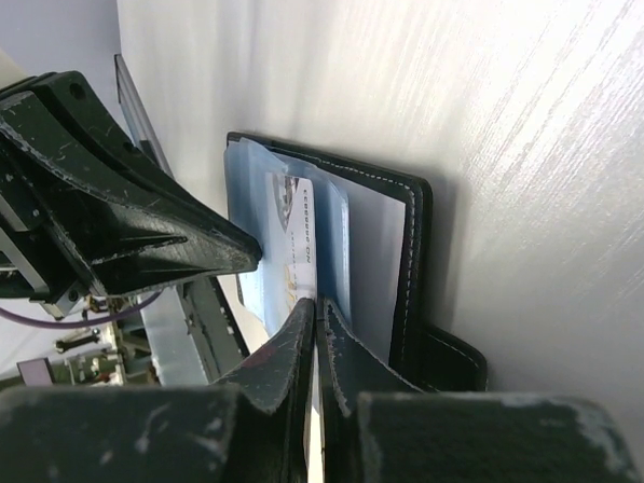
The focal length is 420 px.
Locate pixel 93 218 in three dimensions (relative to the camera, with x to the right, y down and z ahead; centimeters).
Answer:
(-10.9, -1.1, 20.3)

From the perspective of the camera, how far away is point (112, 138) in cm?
20.1

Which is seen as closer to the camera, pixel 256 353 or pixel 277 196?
pixel 256 353

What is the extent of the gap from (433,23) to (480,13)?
0.047 ft

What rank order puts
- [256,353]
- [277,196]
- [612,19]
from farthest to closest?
1. [277,196]
2. [256,353]
3. [612,19]

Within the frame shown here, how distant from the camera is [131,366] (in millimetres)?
3497

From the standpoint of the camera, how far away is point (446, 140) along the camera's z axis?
0.345ft

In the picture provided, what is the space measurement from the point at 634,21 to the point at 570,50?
1.0 cm

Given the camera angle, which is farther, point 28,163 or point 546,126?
point 28,163

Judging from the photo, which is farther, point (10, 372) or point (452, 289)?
point (10, 372)

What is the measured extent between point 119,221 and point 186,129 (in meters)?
0.159

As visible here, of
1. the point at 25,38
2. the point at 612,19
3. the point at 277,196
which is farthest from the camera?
the point at 25,38

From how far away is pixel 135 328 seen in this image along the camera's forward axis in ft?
12.089

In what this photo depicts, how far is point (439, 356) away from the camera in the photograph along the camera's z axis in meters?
0.116

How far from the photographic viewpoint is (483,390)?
10.6cm

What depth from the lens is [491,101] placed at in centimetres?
9.2

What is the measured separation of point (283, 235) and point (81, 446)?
5.51 inches

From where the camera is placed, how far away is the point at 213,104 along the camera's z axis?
265mm

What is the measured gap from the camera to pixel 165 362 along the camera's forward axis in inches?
27.52

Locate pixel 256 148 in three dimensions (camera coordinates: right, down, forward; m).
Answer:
(-0.030, -0.042, 0.192)

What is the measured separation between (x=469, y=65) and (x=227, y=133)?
164mm

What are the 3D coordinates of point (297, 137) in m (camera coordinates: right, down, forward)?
(-0.010, -0.043, 0.174)
